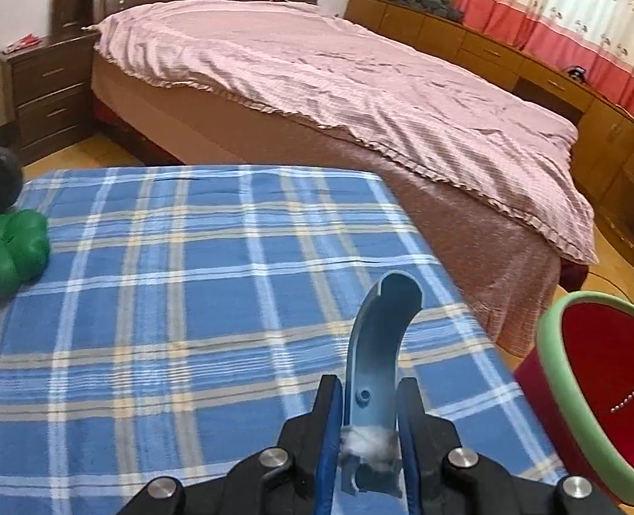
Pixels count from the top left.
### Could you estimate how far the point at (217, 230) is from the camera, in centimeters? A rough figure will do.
32 cm

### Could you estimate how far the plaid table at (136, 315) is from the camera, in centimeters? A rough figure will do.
24 cm

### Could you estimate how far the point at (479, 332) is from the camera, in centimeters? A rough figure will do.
28 cm

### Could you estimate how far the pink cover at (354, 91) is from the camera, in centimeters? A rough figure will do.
90 cm

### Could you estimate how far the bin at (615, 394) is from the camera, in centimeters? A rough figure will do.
34 cm

